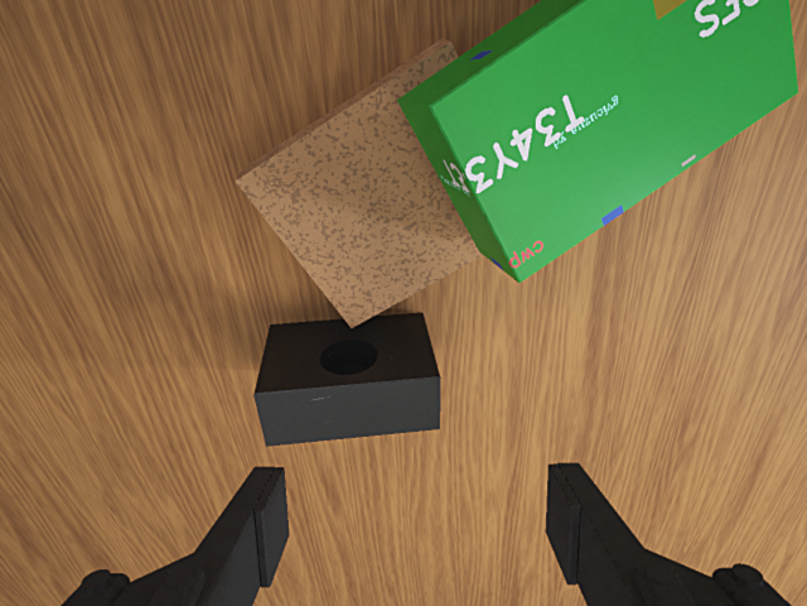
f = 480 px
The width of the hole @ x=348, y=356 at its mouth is 21 mm.
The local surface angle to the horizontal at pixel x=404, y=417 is 0 degrees.
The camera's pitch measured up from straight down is 32 degrees.
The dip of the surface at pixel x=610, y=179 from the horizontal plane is 11 degrees.
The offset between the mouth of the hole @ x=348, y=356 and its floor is 12 mm.
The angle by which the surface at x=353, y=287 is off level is 0 degrees.
